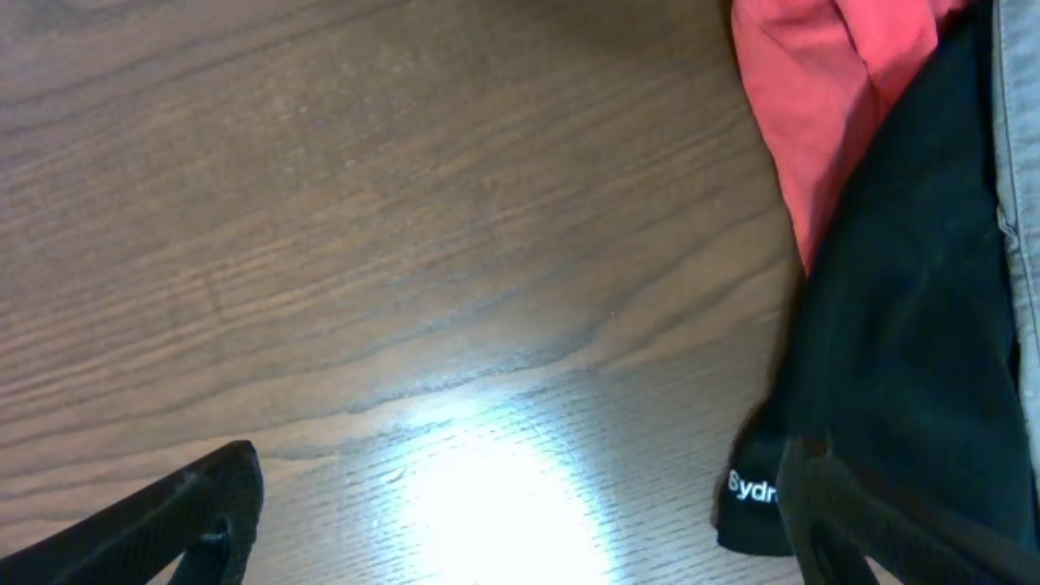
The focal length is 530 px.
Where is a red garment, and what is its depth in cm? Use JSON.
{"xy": [832, 54], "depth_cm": 22.2}
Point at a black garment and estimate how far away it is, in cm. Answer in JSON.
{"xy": [894, 390], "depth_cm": 23.4}
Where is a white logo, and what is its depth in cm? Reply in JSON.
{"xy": [759, 489], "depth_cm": 25.0}
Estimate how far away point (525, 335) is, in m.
0.25
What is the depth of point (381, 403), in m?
0.26
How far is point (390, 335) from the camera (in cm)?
25.6
